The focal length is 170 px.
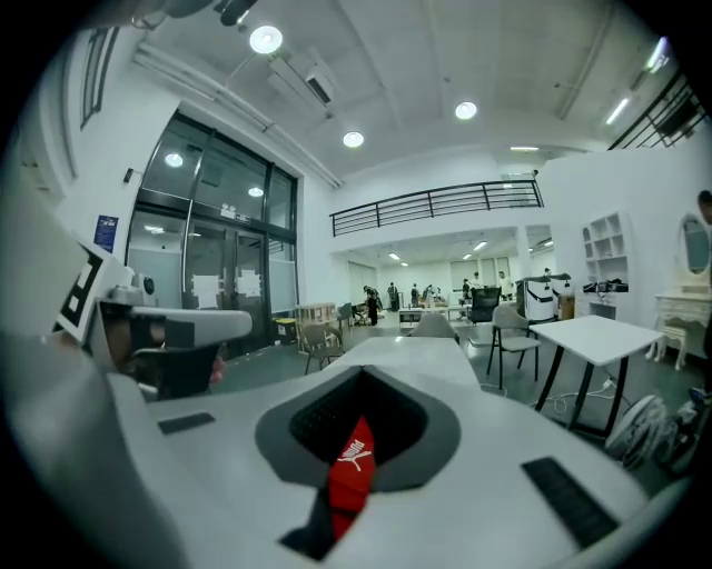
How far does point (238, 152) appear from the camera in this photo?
2.70 m

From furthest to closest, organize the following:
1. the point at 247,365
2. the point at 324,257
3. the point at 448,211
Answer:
the point at 324,257
the point at 448,211
the point at 247,365

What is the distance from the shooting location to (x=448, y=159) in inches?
158.93

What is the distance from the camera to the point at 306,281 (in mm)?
4182

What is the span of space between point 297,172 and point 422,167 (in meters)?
3.66

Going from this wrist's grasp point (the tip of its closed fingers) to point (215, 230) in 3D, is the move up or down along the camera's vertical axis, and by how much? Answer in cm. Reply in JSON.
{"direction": "up", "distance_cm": 99.7}

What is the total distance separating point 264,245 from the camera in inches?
132.08

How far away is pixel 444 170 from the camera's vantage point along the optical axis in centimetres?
409.7

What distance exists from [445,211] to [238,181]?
5.09 m

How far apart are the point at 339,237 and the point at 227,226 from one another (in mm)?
3140

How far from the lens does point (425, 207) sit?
4.30 meters

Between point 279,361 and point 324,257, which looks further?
point 324,257

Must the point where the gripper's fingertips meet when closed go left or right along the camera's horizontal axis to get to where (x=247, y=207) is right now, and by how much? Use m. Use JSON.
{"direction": "left", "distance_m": 2.497}

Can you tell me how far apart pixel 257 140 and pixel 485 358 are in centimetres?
596.7

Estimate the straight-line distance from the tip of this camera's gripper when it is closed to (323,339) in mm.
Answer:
2243

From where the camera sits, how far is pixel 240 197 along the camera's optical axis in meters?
2.91

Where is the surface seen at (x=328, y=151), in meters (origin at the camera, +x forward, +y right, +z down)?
(4.256, -1.006, -3.962)

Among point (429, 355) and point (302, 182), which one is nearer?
point (429, 355)

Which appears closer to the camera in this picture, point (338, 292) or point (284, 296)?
point (284, 296)

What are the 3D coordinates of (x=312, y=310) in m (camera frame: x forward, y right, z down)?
(2.758, -0.847, 0.467)

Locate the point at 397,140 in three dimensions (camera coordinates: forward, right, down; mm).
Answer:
(4003, 1040, -4185)

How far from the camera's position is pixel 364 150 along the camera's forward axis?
433.0 cm

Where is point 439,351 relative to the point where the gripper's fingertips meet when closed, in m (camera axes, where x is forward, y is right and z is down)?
(0.762, 0.449, 0.338)

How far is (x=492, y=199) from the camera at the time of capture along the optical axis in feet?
11.68

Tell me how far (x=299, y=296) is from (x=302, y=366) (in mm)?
2208

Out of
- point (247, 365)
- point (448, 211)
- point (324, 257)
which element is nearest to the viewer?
point (247, 365)

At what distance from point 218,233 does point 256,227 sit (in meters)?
0.84
